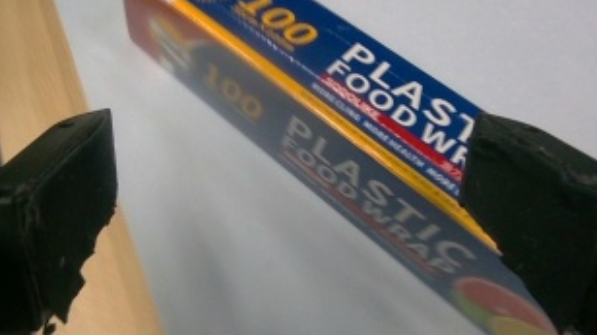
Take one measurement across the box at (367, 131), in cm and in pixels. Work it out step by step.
True size: about 7.0 cm
Endpoints: (317, 192), (419, 70)
Size in pixels = sqrt((419 - 317)^2 + (192 - 70)^2) = 159 px
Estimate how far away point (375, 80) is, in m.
0.174
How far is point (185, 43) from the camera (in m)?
0.199
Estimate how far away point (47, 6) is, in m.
0.275
